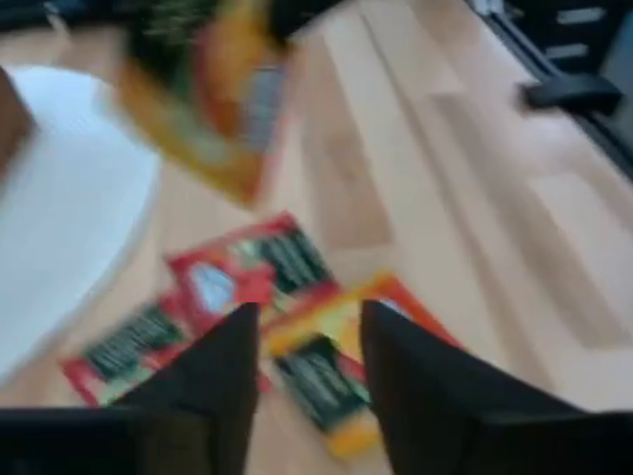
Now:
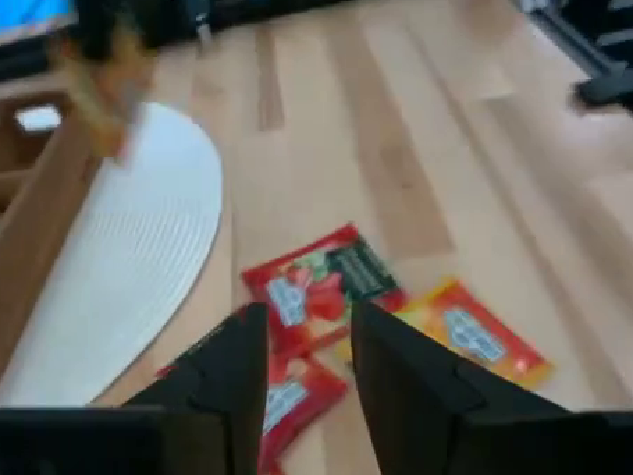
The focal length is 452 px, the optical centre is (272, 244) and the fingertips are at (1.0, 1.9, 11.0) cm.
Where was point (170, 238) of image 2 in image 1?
[92, 220]
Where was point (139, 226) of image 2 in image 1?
[60, 207]
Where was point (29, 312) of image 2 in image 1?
out of view
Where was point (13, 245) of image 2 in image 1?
out of view
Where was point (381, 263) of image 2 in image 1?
[316, 253]
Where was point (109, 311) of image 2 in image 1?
[15, 294]
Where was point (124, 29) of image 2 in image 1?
out of view
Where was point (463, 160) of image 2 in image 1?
[409, 154]
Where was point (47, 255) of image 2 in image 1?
out of view
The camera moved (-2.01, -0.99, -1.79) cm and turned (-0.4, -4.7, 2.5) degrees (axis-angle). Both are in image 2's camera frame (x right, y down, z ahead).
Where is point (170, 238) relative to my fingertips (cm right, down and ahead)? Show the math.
Match in image 1: (92, 220)
Lens distortion: small
With the camera's turn undone = (92, 220) rotated by (0.4, 4.7, -2.5) degrees = (133, 224)
Parallax in x = 133 - 170 = -37 px
Pixels from centre = 133 - 272 = -139 px
Depth = (focal length * move right - pixels from centre * move ahead) / parallax = (452 * (-2.01) - (-139) * (-1.79)) / (-37) = (-908.52 - 248.81) / (-37) = -1157.33 / (-37) = 31.3 cm
Right of the camera = (x - centre x) * depth / focal length = (170 - 272) * 31.3 / 452 = -7.1 cm
Down from the camera = (y - centre y) * depth / focal length = (238 - 244) * 31.3 / 452 = -0.4 cm
From the fingertips = (right, down, depth) - fingertips = (-7.1, -0.4, 31.3) - (1.0, 1.9, 11.0) = (-8.1, -2.3, 20.3) cm
Between the fingers? no
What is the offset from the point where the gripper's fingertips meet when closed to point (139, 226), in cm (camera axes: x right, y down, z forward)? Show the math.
Match in image 1: (60, 207)
Lens distortion: small
With the camera's turn undone = (60, 207) rotated by (0.4, 4.7, -2.5) degrees = (102, 213)
Parallax in x = 102 - 139 = -37 px
Pixels from centre = 102 - 272 = -170 px
Depth = (focal length * move right - pixels from centre * move ahead) / parallax = (452 * (-2.01) - (-170) * (-1.79)) / (-37) = (-908.52 - 304.3) / (-37) = -1212.82 / (-37) = 32.8 cm
Right of the camera = (x - centre x) * depth / focal length = (139 - 272) * 32.8 / 452 = -9.7 cm
Down from the camera = (y - centre y) * depth / focal length = (226 - 244) * 32.8 / 452 = -1.3 cm
From the fingertips = (right, down, depth) - fingertips = (-9.7, -1.3, 32.8) - (1.0, 1.9, 11.0) = (-10.7, -3.2, 21.8) cm
Between the fingers? no
